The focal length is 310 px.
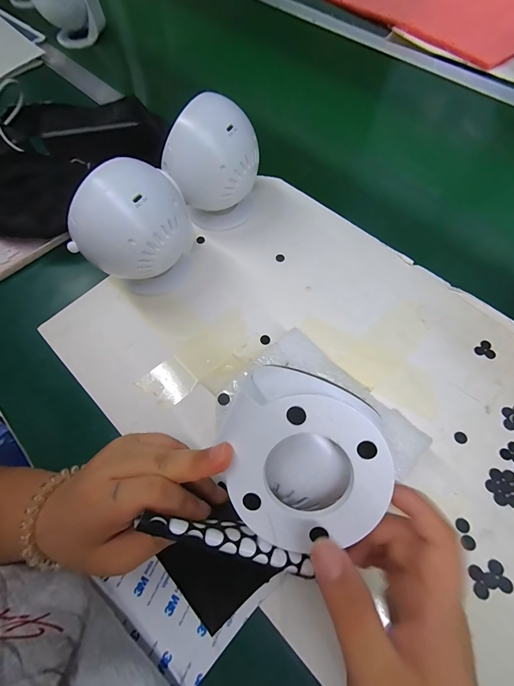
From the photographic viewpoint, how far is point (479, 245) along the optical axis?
117.5 cm

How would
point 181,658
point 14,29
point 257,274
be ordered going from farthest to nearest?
1. point 14,29
2. point 257,274
3. point 181,658

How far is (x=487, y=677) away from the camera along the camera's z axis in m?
0.208

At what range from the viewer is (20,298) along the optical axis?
364mm

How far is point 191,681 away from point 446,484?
0.239 metres

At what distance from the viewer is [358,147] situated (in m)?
1.227

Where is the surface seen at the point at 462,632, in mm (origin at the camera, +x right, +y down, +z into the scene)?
(90, 127, 136)

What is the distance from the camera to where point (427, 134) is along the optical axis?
1081mm

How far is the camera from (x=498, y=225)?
1.102 m

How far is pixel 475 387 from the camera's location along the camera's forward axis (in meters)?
0.294

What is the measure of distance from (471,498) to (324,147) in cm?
140.2

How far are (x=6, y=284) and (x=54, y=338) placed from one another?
109 mm

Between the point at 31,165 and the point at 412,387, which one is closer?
the point at 412,387

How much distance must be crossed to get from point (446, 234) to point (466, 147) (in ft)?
0.994

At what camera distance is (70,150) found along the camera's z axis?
396 millimetres

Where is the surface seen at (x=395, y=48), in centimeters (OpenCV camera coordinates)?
(25.6, -54.4, 57.1)

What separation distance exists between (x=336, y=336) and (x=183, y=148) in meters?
0.239

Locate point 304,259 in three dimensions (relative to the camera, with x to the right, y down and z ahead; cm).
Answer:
(5.6, -9.8, 36.3)

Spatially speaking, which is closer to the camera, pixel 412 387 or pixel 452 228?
pixel 412 387

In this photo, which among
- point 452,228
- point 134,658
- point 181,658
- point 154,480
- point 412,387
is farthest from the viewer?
point 452,228

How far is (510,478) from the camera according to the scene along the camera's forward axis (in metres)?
0.260

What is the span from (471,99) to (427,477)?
1.215m
